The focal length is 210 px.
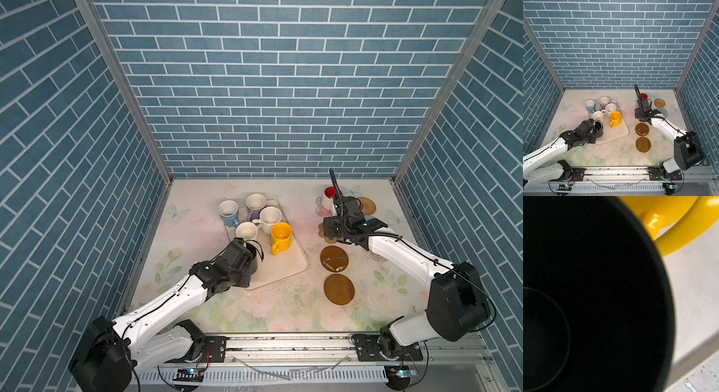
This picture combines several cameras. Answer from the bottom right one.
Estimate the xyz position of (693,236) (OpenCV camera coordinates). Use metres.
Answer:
(0.036, -0.028, 0.144)

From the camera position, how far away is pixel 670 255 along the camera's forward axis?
22.6 cm

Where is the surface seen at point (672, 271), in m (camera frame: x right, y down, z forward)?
(0.041, -0.017, 0.225)

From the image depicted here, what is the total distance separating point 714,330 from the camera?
233 millimetres

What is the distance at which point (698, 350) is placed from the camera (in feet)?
0.724

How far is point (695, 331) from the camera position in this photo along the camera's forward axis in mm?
224

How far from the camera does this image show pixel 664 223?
0.183m

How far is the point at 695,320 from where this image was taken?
22.6 centimetres

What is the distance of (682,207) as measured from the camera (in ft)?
0.561

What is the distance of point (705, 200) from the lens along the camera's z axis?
0.445 feet

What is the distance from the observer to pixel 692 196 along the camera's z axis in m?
0.162
